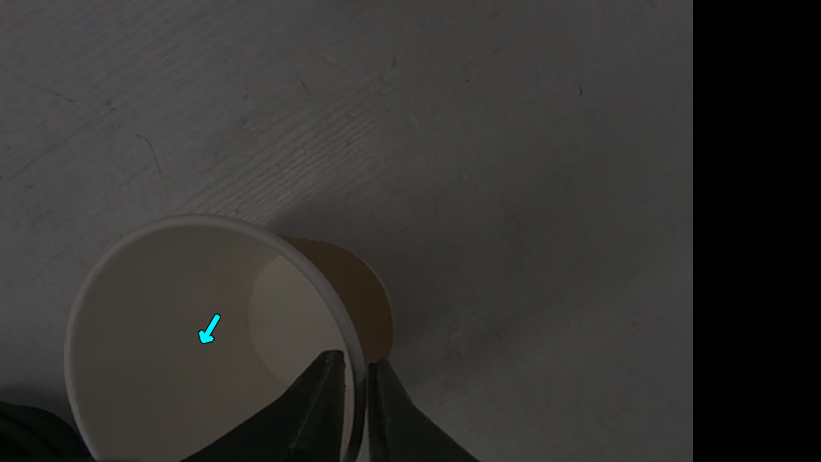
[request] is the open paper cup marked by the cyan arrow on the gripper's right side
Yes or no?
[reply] No
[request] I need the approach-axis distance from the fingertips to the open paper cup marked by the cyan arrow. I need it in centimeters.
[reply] The along-axis distance from the fingertips to the open paper cup marked by the cyan arrow works out to 3.9cm.
